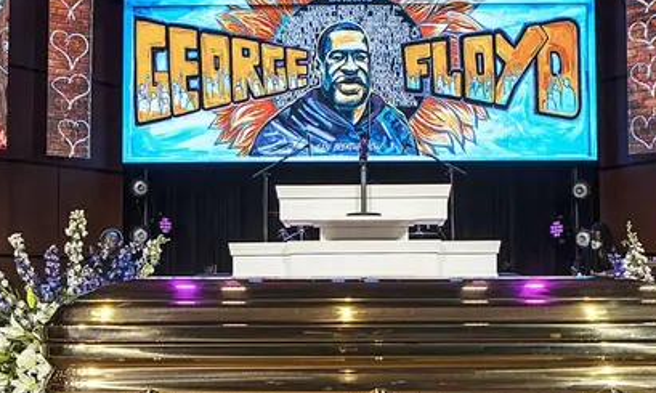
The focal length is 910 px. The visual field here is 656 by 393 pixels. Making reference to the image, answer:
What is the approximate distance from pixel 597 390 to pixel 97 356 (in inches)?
41.2

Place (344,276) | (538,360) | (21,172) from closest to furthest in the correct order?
(538,360), (344,276), (21,172)

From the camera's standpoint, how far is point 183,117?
10.2 m

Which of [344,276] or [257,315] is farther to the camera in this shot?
[344,276]

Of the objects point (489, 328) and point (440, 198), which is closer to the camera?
point (489, 328)

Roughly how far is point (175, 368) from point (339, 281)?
1.47 ft

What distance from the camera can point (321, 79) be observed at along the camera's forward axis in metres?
10.2

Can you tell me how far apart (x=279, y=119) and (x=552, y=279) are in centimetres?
810

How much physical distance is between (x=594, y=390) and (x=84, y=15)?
894 cm

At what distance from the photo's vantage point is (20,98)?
9471 millimetres

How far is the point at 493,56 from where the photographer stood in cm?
1005

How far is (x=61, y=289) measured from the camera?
3892 millimetres

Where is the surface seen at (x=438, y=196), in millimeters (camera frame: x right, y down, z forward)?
(343, 1, 2817)

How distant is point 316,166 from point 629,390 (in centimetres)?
858

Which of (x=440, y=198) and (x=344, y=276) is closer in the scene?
(x=344, y=276)

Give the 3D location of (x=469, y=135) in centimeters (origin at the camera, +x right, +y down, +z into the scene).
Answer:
(156, -67, 1005)

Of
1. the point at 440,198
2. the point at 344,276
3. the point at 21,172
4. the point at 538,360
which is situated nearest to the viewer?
the point at 538,360

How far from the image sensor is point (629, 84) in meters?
9.65

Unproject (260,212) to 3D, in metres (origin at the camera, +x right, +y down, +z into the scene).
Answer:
(-0.77, 0.19, 10.52)

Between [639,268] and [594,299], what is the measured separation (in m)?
2.90

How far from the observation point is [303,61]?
10213mm

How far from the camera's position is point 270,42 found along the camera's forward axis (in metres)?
10.2

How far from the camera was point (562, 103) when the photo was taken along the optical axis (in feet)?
32.8
